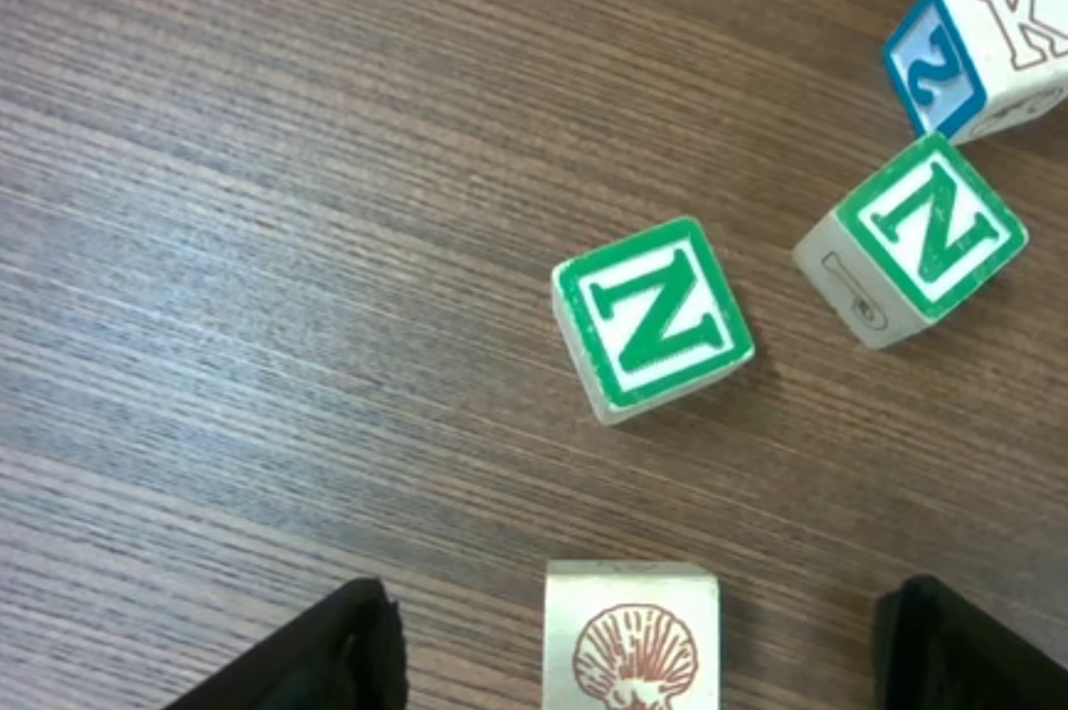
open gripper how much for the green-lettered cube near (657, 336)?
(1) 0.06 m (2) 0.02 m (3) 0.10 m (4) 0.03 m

4

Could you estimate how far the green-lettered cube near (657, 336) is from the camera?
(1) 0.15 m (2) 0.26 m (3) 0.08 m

1

